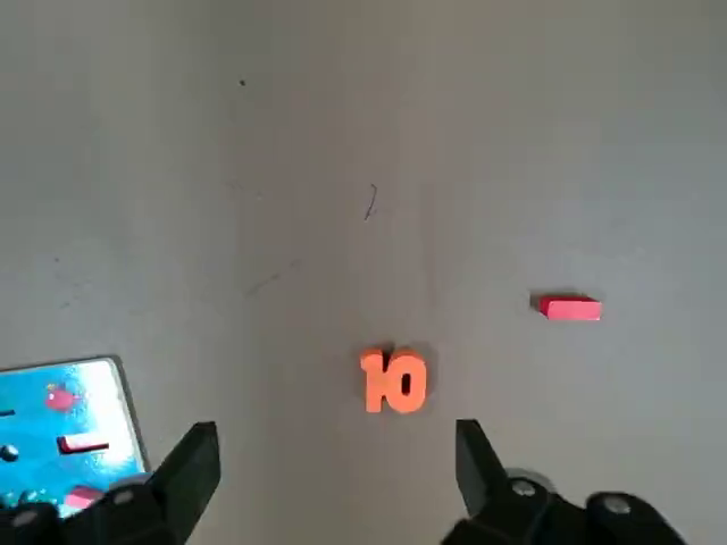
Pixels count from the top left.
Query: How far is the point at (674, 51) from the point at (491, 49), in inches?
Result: About 4.0 in.
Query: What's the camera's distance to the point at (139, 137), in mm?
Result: It's roughly 251 mm from the lens.
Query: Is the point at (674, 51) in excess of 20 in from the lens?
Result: no
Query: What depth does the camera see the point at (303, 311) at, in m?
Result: That's 0.269 m.
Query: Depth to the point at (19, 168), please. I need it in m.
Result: That's 0.254 m.
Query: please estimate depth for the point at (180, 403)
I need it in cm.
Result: 27.9 cm.
